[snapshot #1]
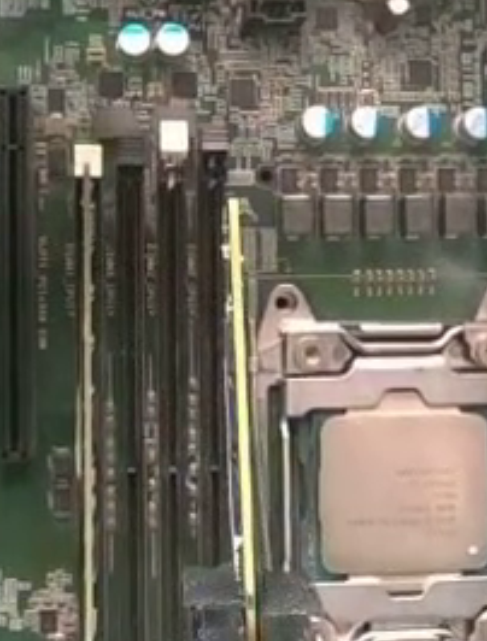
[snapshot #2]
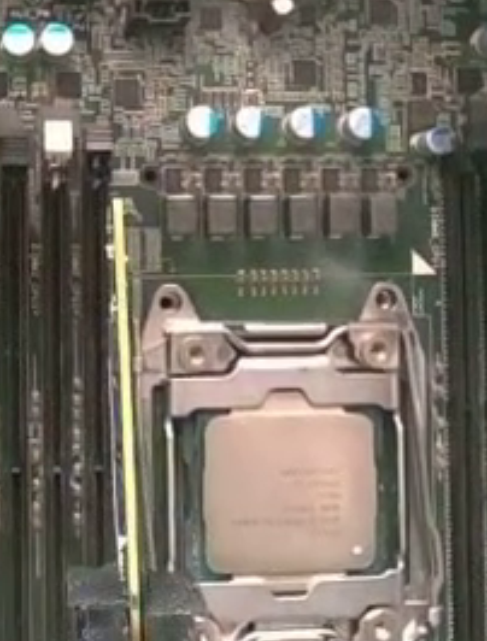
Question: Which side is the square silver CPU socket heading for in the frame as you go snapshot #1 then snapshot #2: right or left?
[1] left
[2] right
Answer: 1

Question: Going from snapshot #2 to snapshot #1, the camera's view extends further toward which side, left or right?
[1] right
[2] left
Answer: 2

